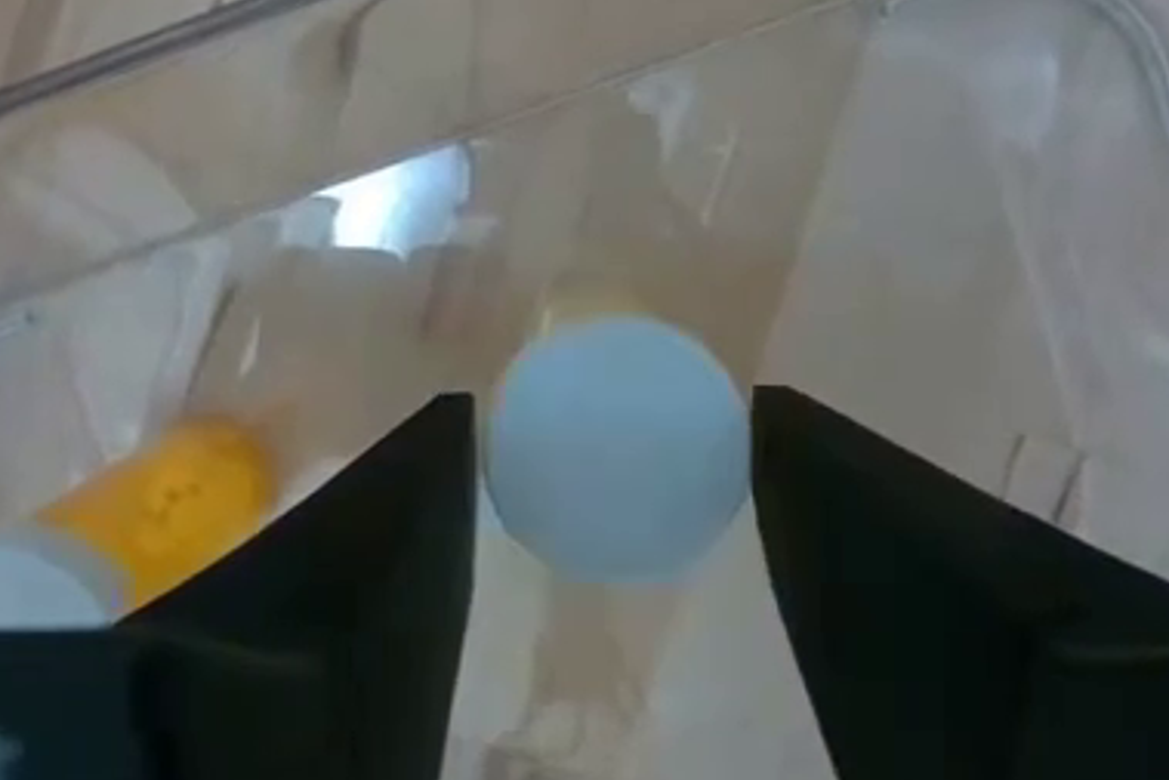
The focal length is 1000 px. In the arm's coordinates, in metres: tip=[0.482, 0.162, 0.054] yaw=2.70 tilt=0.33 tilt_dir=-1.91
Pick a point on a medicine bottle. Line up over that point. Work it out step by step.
Medicine bottle: at (618, 451)
Going straight down, the gripper lands at: (607, 433)
Error right in the image ≈ 0.001 m
Error up in the image ≈ 0.000 m
Image right, in the arm's axes = (cos(yaw), sin(yaw)) = (cos(2.70), sin(2.70)) = (-0.904, 0.427)
Image up, in the arm's axes = (-sin(yaw), cos(yaw)) = (-0.427, -0.904)
Move = error right * image right + error up * image up = 0.001 * (-0.904, 0.427) + 0.000 * (-0.427, -0.904) = (-0.001, 0.000) m
Goal = tip + move = (0.482, 0.162) + (-0.001, 0.000) = (0.481, 0.162) m
Length of the move = sqrt((-0.001)^2 + 0.000^2) = 0.001 m
Already lined up (within 0.02 m)? 0.001 < 0.02, so yes
